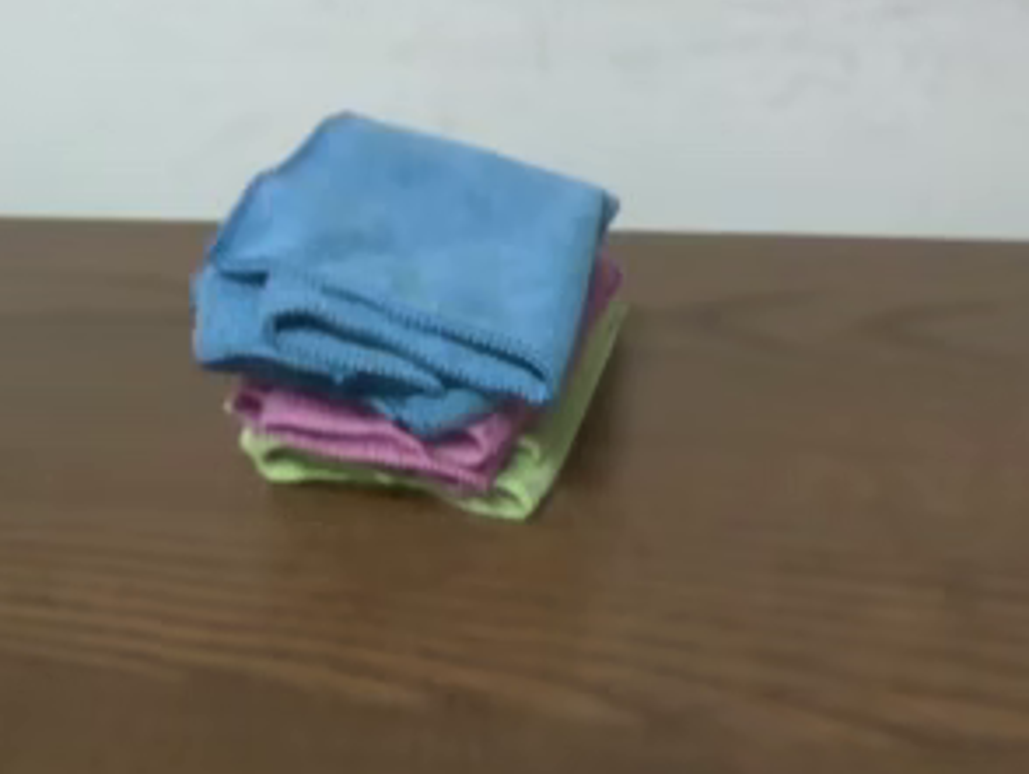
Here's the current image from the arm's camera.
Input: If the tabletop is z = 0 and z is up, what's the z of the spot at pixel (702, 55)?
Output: It's 83 mm up.
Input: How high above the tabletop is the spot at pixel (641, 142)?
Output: Its height is 34 mm.
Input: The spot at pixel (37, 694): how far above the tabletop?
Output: Its height is 0 mm.
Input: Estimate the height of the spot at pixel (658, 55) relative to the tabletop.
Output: It's 83 mm up.
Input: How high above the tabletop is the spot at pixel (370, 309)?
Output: Its height is 84 mm.
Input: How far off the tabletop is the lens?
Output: The camera is at 244 mm.
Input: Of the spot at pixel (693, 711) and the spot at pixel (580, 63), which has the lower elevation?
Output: It's the spot at pixel (693, 711).
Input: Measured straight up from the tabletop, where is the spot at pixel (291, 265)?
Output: It's 95 mm up.
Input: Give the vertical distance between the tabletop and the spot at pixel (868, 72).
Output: Its height is 75 mm.
